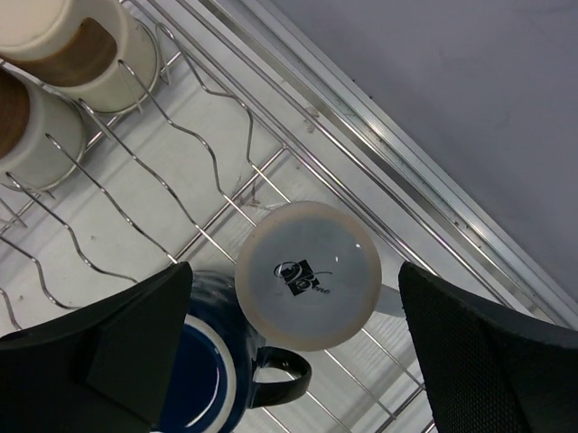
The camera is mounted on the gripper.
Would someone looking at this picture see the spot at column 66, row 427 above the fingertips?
no
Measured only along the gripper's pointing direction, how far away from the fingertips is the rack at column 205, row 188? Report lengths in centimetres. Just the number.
12.0
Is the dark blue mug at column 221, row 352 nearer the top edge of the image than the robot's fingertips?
no
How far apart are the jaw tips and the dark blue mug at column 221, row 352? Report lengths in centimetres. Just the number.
5.8
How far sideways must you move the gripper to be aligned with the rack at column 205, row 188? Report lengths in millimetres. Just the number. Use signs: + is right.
-71
